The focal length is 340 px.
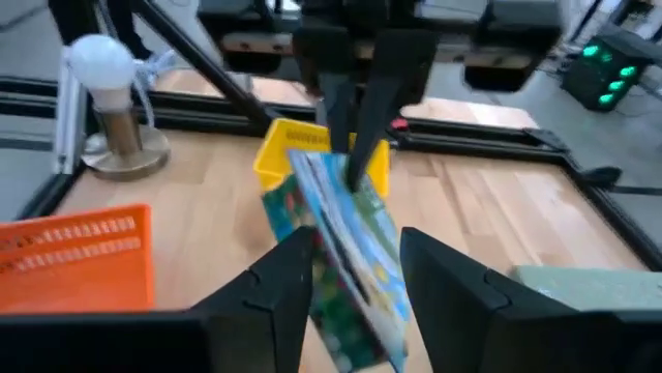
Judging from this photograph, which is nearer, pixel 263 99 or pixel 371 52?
pixel 371 52

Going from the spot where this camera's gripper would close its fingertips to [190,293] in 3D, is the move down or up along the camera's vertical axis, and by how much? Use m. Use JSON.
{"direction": "down", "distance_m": 0.084}

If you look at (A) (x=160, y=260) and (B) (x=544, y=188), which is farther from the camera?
(B) (x=544, y=188)

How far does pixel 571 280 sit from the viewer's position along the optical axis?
0.22 meters

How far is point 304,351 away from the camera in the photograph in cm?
29.2

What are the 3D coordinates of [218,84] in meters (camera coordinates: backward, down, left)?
(-0.437, -0.130, 0.145)

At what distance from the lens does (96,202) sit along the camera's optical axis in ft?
1.21

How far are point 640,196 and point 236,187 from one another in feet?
8.66

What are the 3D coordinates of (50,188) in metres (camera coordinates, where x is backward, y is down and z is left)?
(-0.371, 0.005, 0.312)

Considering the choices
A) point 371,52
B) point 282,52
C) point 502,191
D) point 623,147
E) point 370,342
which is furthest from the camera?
point 623,147

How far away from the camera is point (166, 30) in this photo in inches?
15.25

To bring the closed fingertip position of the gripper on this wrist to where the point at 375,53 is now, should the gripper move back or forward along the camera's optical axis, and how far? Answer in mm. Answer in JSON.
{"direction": "forward", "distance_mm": 67}

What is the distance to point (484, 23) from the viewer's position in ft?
0.56

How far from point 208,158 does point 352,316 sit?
385 millimetres

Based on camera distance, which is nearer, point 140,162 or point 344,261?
point 344,261

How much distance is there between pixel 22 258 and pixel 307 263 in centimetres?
33.4

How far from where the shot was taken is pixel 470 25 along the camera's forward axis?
0.563 ft

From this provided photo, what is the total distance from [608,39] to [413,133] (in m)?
3.39

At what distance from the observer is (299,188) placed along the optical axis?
0.450ft

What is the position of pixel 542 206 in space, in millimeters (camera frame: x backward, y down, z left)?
(-490, 33, -313)

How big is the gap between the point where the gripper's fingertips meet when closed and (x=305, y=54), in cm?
12.5

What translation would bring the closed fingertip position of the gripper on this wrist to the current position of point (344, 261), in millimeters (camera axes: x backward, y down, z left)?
(-15, 10, 5)

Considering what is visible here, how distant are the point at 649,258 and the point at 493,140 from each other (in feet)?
0.88

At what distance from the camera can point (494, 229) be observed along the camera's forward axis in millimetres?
439

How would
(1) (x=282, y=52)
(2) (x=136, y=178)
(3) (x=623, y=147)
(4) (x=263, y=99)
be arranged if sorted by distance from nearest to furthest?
(1) (x=282, y=52), (2) (x=136, y=178), (4) (x=263, y=99), (3) (x=623, y=147)

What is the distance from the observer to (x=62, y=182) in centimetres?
37.7

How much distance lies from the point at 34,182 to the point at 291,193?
39.5cm
